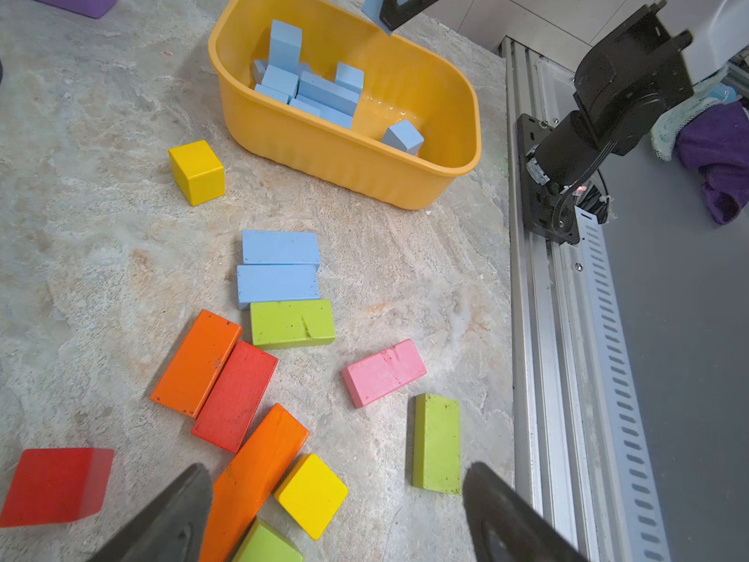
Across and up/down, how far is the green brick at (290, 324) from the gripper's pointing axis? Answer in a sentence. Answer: To line the gripper up with the green brick at (290, 324) in its own frame, it should move 0.035 meters left and 0.029 meters down.
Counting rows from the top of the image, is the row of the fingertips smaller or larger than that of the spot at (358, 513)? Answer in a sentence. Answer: The row number is smaller for the fingertips.
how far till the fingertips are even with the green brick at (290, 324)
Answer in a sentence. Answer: The approach depth from the fingertips to the green brick at (290, 324) is about 0.123 meters.
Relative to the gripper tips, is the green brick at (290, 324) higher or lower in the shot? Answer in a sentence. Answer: The green brick at (290, 324) is higher in the shot.
